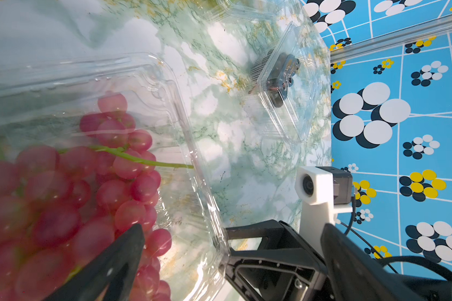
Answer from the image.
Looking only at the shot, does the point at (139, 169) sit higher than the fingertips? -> Yes.
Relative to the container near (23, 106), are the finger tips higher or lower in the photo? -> In the photo, the finger tips appear lower than the container near (23, 106).
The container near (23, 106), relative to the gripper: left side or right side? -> My answer: left.
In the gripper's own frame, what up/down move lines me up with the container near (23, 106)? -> Go 47 mm up.
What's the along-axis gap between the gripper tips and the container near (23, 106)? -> Estimated 51 mm.
